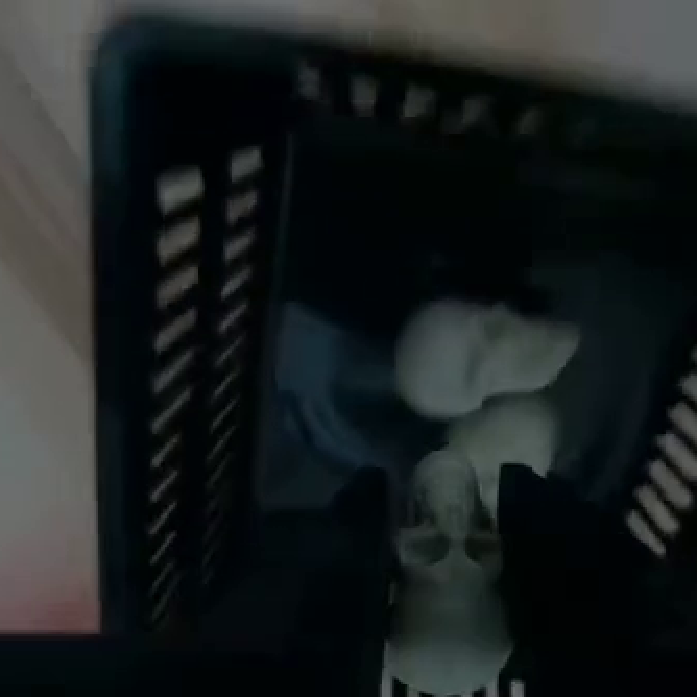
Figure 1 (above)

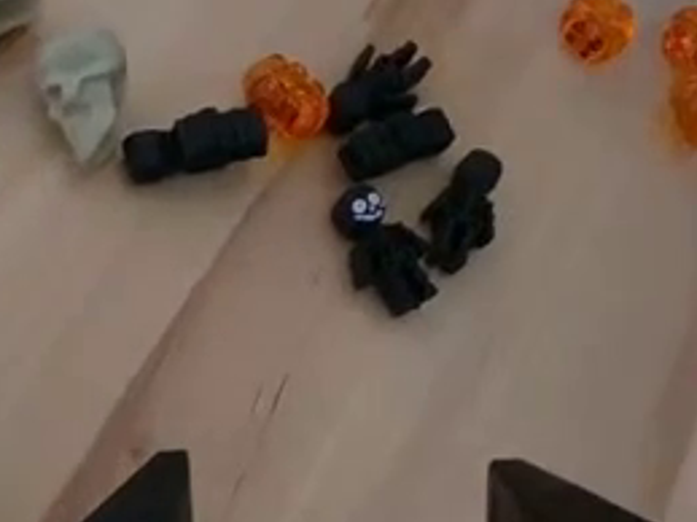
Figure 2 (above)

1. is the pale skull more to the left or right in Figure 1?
Right
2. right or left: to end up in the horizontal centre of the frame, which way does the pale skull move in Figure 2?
Right
